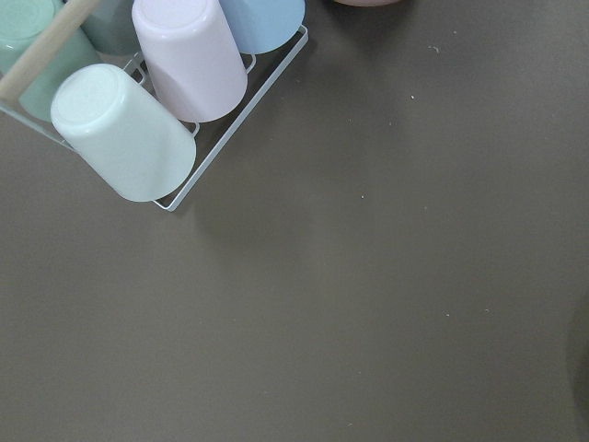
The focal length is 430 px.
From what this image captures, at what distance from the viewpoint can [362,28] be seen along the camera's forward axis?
43.0 cm

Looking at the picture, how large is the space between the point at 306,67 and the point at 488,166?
7.89 inches

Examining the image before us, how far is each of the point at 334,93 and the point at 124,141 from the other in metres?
0.221

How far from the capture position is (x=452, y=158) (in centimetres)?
40.6

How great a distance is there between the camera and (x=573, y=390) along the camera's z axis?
1.221 ft

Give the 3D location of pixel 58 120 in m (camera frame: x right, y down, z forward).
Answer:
(-0.148, -0.065, 0.267)

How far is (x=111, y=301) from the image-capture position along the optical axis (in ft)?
1.346

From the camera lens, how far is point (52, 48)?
269 millimetres

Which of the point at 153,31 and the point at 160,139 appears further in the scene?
the point at 160,139

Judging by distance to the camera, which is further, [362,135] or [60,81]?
[362,135]

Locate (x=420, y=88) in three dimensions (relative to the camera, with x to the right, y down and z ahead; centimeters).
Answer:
(12.2, -13.1, 41.7)

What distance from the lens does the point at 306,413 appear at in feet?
1.262

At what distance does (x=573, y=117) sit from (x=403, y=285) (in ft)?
0.747

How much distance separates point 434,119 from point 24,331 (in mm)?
446

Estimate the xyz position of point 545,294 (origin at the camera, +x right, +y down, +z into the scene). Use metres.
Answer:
(0.225, 0.064, 0.384)

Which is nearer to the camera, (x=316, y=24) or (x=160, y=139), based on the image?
(x=160, y=139)

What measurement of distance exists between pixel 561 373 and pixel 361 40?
14.19 inches

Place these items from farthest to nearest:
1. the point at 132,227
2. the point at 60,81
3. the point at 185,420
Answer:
the point at 132,227 > the point at 185,420 > the point at 60,81

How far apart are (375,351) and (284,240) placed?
0.429 ft

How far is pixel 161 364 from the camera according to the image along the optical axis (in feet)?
1.310

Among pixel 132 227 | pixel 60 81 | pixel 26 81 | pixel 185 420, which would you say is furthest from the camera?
pixel 132 227

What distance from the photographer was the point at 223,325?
1.313 ft

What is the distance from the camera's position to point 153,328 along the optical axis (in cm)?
40.4
